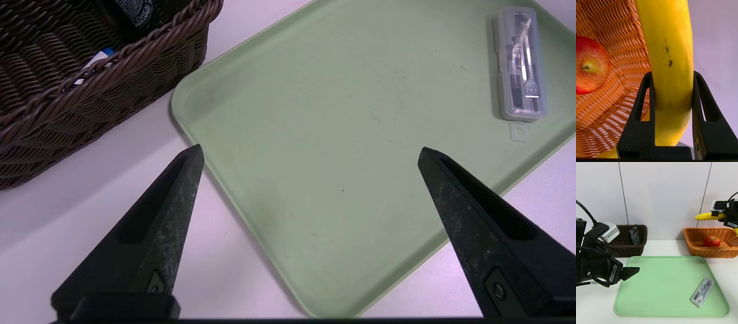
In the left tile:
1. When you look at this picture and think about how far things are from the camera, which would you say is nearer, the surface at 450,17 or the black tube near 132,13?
the black tube near 132,13
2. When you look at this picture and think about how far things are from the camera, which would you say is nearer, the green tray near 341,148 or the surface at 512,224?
the surface at 512,224
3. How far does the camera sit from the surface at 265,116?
29.0cm
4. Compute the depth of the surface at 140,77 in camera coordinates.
23.2cm
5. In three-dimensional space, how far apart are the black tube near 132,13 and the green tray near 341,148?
22.2cm
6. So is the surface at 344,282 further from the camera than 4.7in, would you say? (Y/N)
Y
